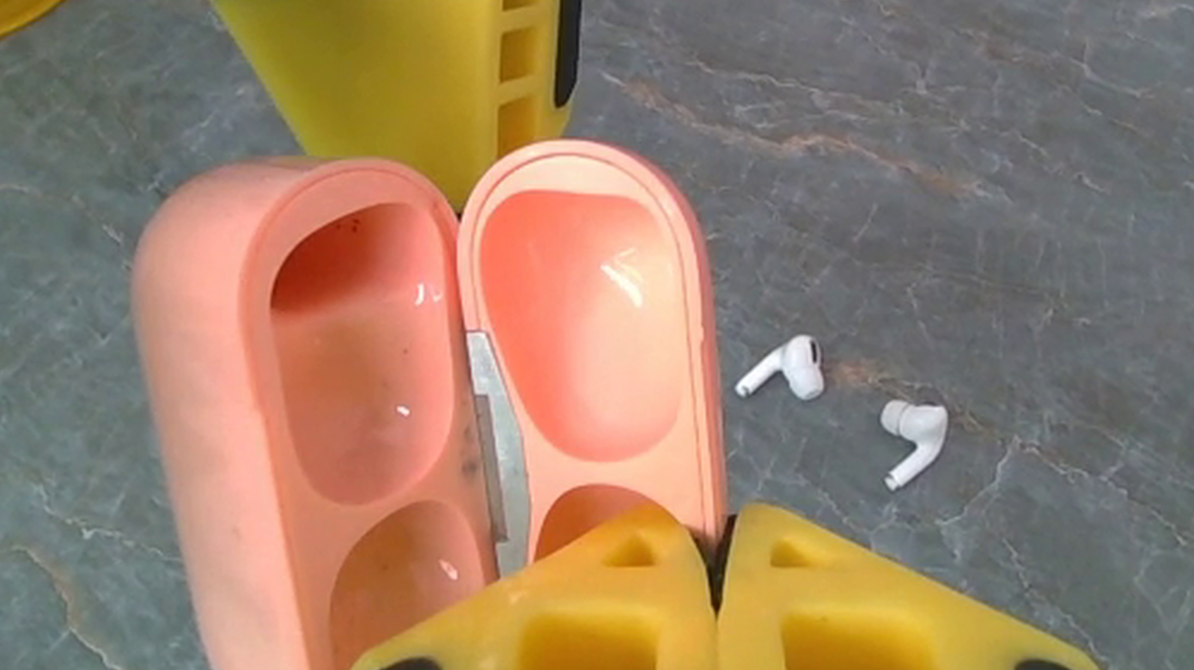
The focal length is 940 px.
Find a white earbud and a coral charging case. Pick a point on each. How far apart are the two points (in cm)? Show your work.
White earbud: pixel (797, 357), depth: about 33.8 cm
Coral charging case: pixel (405, 403), depth: about 8.6 cm
Offset in the image plane: about 6.7 cm
Depth offset = 33.8 - 8.6 = 25.2 cm
Straight-line distance = sqrt(offset in the image plane^2 + depth offset^2) = sqrt(6.7^2 + 25.2^2) = 26.1 cm
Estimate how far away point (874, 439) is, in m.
0.333
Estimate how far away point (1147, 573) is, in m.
0.305
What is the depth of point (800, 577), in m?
0.075
